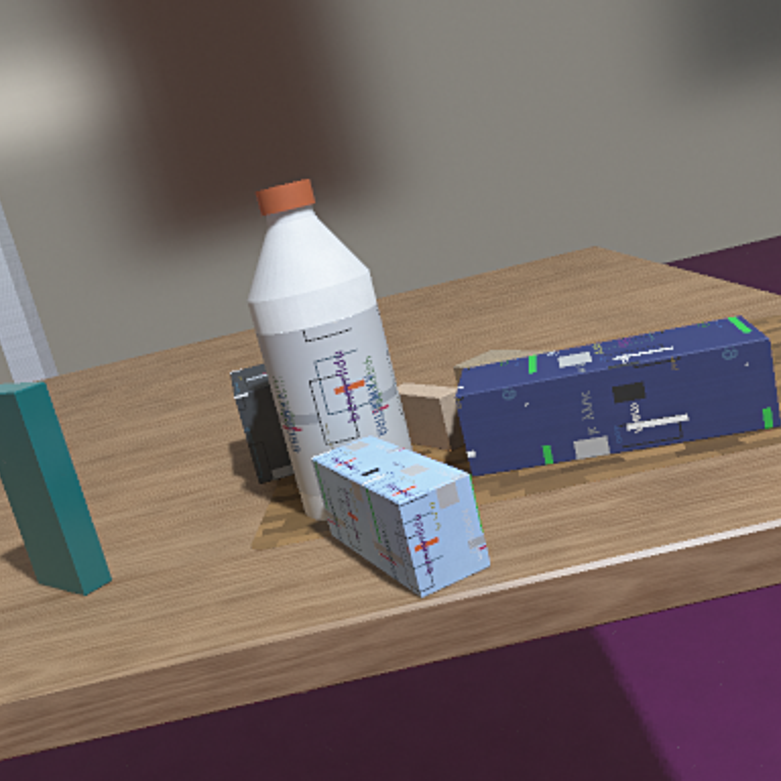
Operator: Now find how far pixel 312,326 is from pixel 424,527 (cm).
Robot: 13.6 centimetres
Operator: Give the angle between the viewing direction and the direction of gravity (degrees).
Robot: 76 deg
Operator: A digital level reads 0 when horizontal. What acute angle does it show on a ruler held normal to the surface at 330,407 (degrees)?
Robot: 0 deg
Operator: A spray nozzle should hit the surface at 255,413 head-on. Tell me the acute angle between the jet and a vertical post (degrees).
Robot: 90 deg
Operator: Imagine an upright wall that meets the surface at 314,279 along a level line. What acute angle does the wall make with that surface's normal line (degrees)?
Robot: 60 deg
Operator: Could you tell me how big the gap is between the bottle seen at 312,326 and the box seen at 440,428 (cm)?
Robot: 3.5 centimetres
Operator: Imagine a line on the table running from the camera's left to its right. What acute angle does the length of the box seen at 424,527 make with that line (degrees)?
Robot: 63 deg
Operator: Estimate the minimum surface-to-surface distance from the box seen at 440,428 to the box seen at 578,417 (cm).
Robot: 0.5 centimetres
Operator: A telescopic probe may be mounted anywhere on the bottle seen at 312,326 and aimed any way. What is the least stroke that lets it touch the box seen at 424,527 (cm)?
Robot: 0.5 centimetres
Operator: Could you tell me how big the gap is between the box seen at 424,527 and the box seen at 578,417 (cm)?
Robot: 5.4 centimetres
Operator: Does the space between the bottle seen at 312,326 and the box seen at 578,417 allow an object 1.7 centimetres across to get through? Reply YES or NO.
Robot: YES
